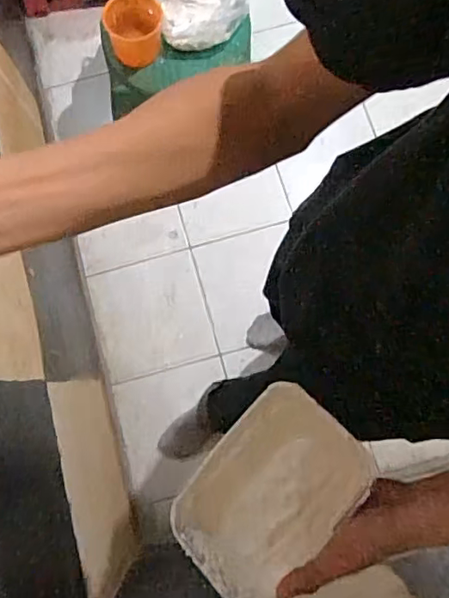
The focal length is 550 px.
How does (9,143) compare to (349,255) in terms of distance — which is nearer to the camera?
(349,255)

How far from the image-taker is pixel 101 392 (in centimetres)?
128.0

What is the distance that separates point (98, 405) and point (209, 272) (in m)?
0.422

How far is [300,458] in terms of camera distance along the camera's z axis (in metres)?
0.520

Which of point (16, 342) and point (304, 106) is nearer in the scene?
point (304, 106)

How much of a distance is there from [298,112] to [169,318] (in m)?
1.070

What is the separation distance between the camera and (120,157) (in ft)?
1.087

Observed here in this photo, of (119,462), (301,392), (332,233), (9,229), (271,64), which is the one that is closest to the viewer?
(9,229)

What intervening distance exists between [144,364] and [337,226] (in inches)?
37.39

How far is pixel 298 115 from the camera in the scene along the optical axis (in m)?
0.386

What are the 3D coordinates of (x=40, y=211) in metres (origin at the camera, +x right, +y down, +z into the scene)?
(-0.104, -0.050, 0.299)

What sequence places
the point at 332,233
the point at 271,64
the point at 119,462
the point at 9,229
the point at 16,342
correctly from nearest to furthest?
the point at 9,229 → the point at 271,64 → the point at 332,233 → the point at 16,342 → the point at 119,462

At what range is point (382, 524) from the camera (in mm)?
483

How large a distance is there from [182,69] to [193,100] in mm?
1017

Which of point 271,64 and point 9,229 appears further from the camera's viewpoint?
point 271,64

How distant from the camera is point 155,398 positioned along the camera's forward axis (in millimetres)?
1411

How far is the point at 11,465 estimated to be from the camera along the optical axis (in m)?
0.714

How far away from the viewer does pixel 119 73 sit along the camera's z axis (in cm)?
122.7

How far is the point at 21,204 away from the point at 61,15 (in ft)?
4.809

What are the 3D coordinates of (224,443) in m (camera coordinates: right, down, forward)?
(-0.002, 0.128, 0.518)

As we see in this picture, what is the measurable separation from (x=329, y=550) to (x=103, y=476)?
2.580 ft

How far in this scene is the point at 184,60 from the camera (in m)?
1.280

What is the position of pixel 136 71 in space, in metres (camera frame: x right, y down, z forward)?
(-0.211, -0.546, 1.240)
